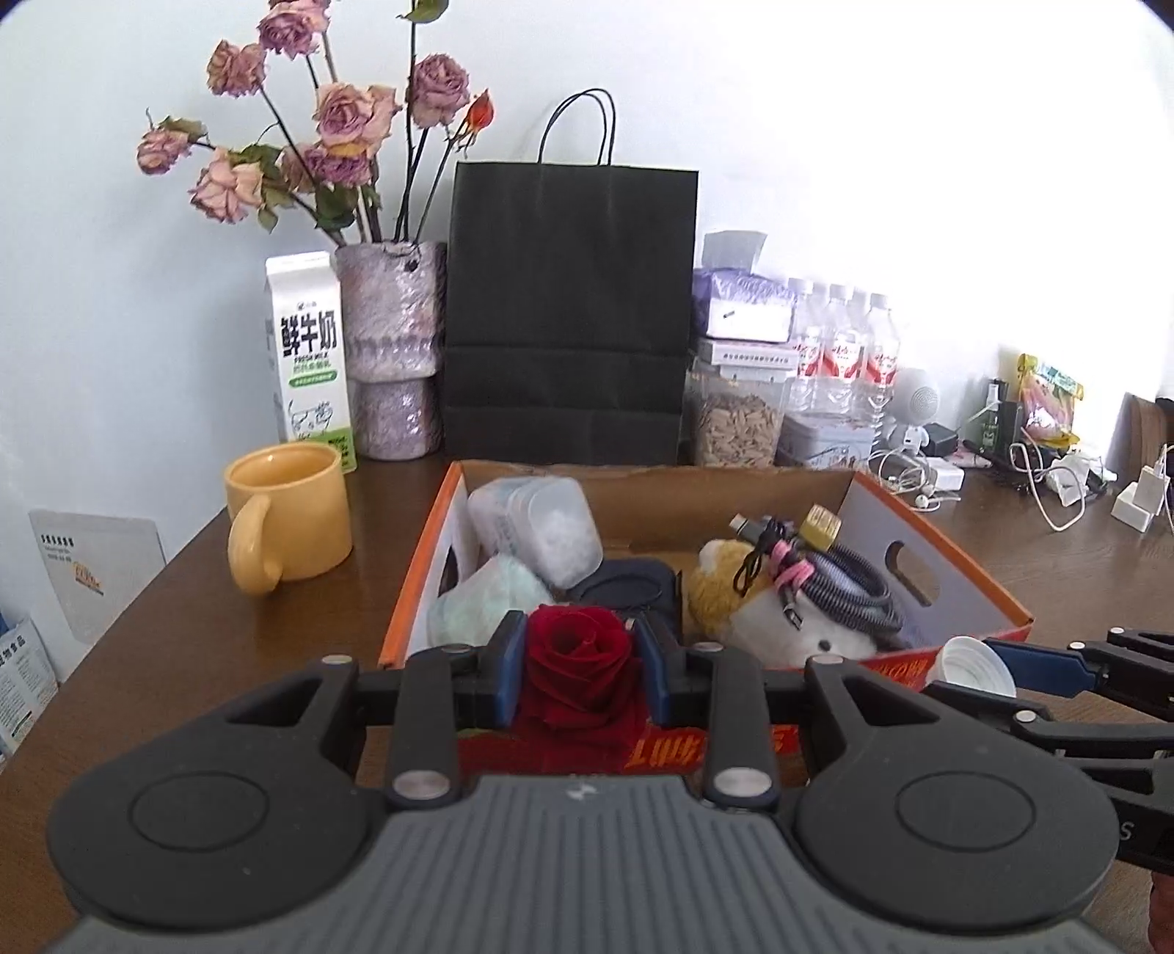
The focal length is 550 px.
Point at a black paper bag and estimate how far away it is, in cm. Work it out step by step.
Pixel: (569, 309)
Edge pixels: (445, 308), (691, 320)
Apparent size = √((691 - 445)² + (320 - 308)²) = 246 px
Actual size ≈ 25.0 cm
Depth = focal length × actual size / apparent size = 550 × 25.0 / 246 = 55.9 cm
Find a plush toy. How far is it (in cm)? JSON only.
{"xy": [771, 617], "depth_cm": 25.9}
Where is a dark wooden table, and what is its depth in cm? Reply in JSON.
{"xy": [1028, 544], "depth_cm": 44.8}
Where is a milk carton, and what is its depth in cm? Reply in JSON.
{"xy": [309, 360], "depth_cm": 47.7}
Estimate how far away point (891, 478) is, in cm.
59.3
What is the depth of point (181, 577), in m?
0.339
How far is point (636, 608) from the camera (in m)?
0.292
